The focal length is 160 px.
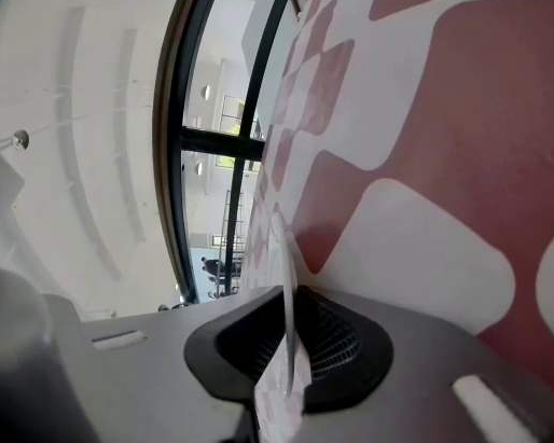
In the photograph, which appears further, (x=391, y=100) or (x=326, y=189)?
(x=326, y=189)

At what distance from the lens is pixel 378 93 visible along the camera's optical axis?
0.193ft

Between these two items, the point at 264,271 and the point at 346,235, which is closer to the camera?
the point at 346,235

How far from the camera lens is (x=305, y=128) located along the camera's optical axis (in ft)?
0.477

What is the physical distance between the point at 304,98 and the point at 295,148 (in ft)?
0.196

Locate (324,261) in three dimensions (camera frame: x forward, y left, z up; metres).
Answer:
(0.106, -0.032, -0.027)

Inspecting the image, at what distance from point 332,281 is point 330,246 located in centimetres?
2.2

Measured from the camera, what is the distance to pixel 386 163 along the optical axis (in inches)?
2.38

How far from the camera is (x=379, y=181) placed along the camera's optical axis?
0.212ft

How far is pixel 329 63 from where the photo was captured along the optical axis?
10.1cm

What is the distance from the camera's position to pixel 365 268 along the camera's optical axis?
7.2cm

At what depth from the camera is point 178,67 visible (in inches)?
9.69

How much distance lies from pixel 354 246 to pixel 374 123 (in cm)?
6.6

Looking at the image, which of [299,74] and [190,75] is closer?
[299,74]

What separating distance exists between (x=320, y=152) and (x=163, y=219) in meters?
0.539

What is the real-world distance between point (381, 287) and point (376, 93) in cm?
9.7

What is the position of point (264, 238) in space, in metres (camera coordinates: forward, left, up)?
(0.275, 0.021, -0.029)

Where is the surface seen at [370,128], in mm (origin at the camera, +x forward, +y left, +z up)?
(68, -48, 48)

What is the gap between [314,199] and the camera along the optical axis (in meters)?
0.124

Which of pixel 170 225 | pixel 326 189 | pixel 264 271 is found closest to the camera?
pixel 326 189

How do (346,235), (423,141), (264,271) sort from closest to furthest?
(423,141) < (346,235) < (264,271)

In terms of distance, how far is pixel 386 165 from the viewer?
6.1 cm

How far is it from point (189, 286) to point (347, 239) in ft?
2.693
